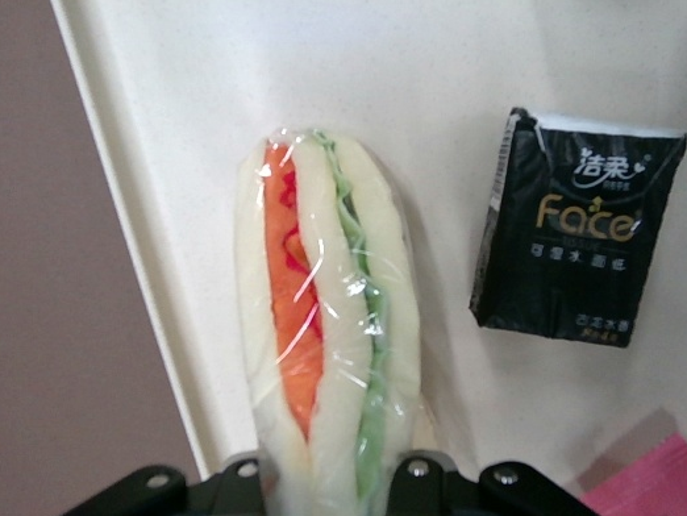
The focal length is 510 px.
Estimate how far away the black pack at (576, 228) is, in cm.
16.2
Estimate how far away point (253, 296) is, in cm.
14.4
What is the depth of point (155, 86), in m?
0.18
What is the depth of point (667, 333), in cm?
19.3
